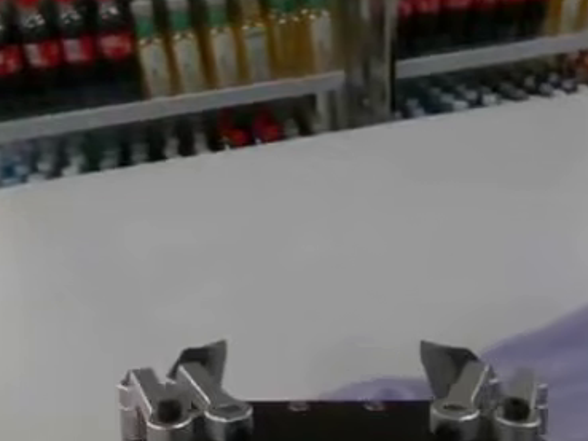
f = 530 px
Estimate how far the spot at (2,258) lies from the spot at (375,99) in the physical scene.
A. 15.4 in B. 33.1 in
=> B.
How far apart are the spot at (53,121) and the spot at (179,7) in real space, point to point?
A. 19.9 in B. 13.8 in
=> B.
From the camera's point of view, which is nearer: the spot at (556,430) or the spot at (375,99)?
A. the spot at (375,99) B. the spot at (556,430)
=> B.
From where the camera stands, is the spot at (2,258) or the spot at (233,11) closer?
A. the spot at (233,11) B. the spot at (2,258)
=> B.
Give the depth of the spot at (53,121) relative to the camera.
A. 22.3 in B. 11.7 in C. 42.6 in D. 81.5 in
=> C.
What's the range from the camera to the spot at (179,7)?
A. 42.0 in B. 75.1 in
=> A.
